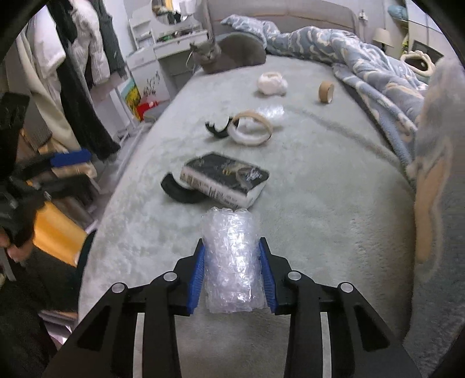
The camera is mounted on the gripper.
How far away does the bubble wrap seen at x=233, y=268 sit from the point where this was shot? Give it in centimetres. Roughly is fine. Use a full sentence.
The camera sees the bubble wrap seen at x=233, y=268 at a depth of 9 centimetres.
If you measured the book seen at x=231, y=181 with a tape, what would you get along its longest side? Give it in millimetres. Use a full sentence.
The length of the book seen at x=231, y=181 is about 74 millimetres.
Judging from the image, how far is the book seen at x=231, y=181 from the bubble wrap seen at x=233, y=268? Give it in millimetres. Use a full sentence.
The book seen at x=231, y=181 and the bubble wrap seen at x=233, y=268 sit about 78 millimetres from each other.
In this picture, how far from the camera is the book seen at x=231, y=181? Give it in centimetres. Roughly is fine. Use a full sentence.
The book seen at x=231, y=181 has a depth from the camera of 15 centimetres.
